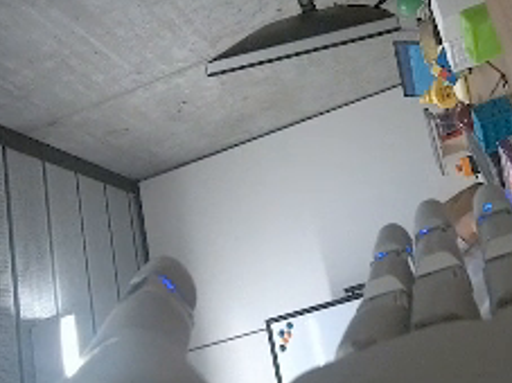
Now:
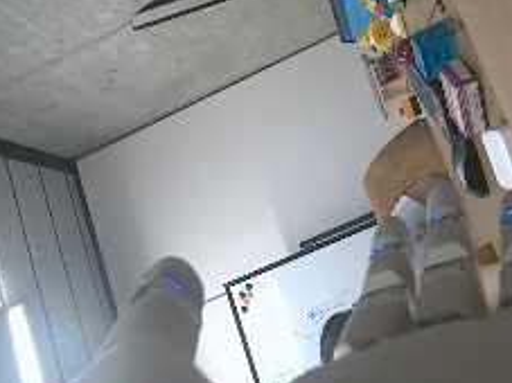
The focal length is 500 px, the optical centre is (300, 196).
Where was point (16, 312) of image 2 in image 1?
[68, 321]
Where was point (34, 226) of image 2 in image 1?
[94, 240]
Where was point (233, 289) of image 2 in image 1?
[274, 326]
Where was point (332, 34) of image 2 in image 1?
[395, 86]
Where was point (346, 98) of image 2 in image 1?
[403, 148]
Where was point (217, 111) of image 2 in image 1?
[276, 149]
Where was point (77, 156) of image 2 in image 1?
[141, 178]
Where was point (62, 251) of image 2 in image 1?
[116, 267]
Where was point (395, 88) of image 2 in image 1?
[455, 145]
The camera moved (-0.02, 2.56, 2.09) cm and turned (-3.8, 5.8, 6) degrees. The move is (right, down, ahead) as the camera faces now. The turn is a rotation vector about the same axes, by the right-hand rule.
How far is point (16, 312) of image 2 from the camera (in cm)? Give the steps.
Match in image 1: (68, 321)
Lens distortion: small, but non-square pixels can throw off triangulation
Estimated depth ≈ 170.4 cm
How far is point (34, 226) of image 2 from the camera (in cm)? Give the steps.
Match in image 1: (94, 240)
Lens distortion: small
Corrected for the turn = (94, 240) rotated by (3.8, -5.8, -6) degrees = (38, 233)
Disparity in y = 233 − 226 = 7 px, too small to triangulate
Estimated depth ≈ 208.1 cm
